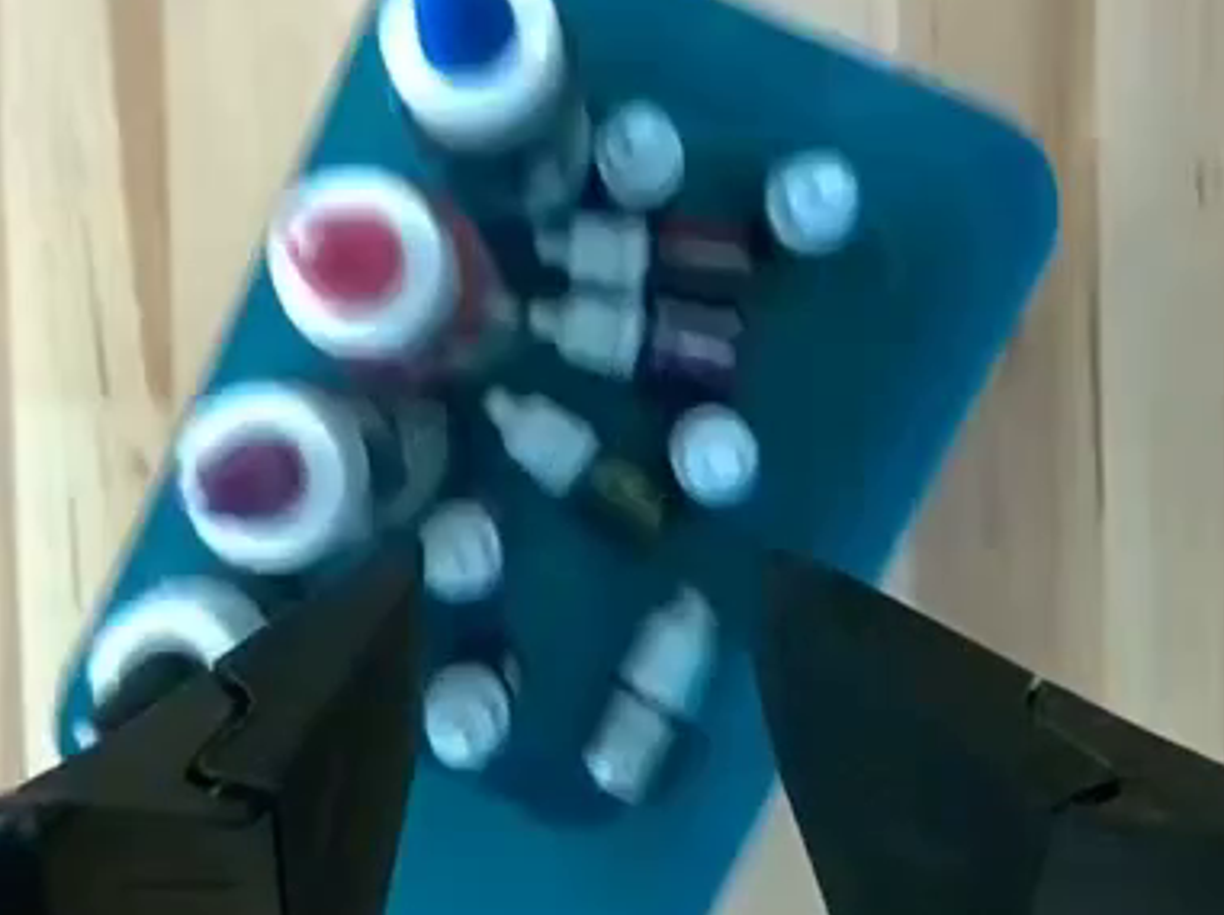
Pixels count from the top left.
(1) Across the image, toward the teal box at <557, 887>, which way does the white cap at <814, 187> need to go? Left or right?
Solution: left
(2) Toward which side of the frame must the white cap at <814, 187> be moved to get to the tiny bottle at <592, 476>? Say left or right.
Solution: left
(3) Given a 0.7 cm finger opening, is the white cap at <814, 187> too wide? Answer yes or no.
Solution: yes
